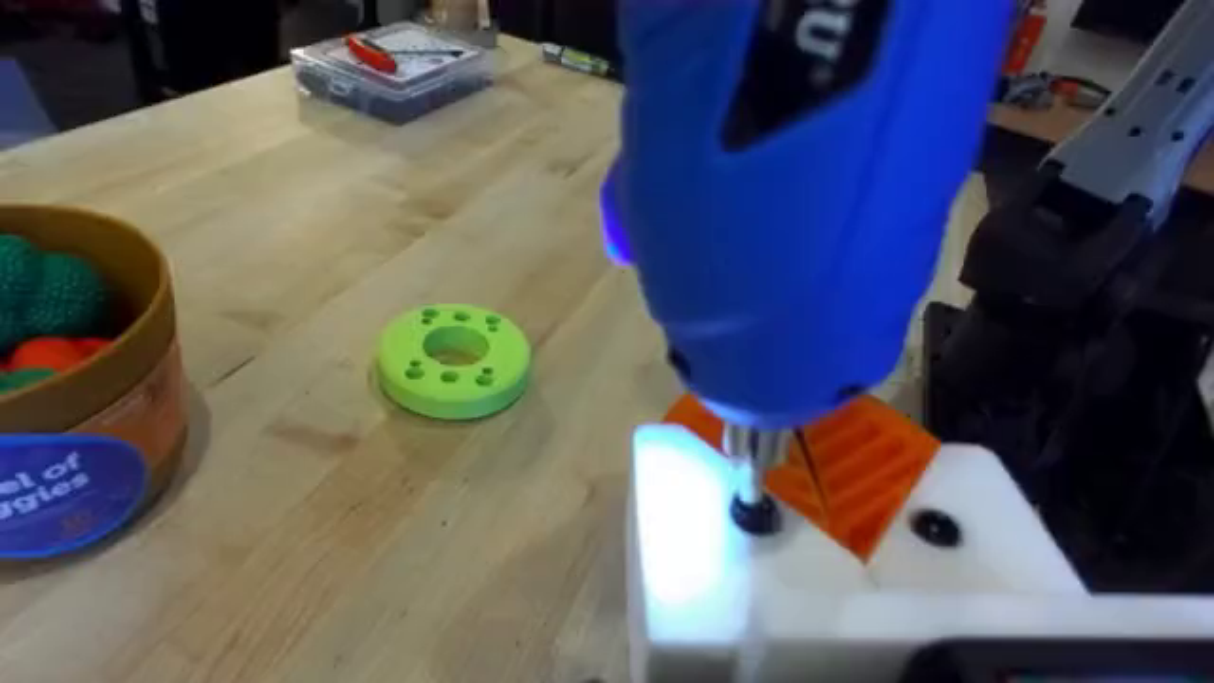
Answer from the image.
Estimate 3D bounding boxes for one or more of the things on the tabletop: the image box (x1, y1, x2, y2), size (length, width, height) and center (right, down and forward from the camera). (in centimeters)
1. green round disc: [376, 304, 531, 419], [8.3, 8.2, 2.1], [-8.8, 1.3, 40.2] cm

